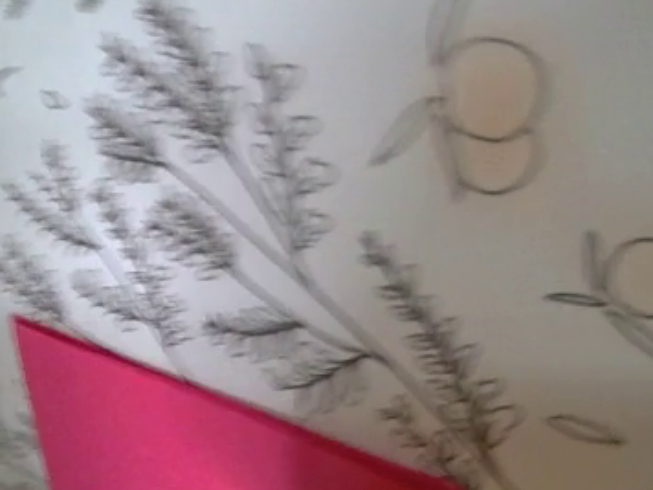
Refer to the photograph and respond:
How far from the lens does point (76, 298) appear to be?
0.12m

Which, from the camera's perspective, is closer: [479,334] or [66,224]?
[479,334]

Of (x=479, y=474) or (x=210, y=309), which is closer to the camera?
(x=479, y=474)

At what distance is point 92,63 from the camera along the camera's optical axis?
0.10m

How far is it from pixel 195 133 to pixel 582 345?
51mm

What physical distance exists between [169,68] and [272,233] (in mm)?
24

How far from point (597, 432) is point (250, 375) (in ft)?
0.15

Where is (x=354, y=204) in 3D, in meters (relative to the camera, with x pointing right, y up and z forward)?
(0.003, 0.004, 0.076)

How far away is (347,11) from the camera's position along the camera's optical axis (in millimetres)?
70

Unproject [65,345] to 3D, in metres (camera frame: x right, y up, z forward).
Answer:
(-0.046, -0.018, 0.122)

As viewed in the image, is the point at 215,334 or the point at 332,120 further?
the point at 215,334

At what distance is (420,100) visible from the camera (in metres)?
0.07

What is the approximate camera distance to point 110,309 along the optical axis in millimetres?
110

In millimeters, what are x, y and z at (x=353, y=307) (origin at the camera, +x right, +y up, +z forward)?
(3, -7, 79)

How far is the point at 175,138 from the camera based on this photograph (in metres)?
0.09

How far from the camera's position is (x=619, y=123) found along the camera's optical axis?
5.8cm

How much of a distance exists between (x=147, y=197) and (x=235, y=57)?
2.6cm

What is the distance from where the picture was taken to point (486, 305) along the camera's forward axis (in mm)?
69

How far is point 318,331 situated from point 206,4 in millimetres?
39

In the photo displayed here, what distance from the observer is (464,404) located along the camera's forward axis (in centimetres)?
7.3

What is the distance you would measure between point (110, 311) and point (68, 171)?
0.073 ft
